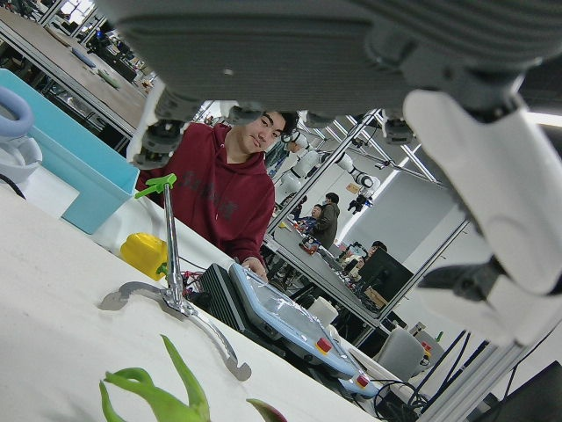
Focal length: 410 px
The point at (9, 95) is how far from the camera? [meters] 0.616 meters.
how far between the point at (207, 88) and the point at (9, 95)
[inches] 26.5 inches.
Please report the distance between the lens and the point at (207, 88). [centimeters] 9.4 centimeters.
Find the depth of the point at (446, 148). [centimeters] 7.7 centimeters.
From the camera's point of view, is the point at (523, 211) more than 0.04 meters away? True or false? True.
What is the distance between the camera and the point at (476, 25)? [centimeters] 6.2 centimeters.
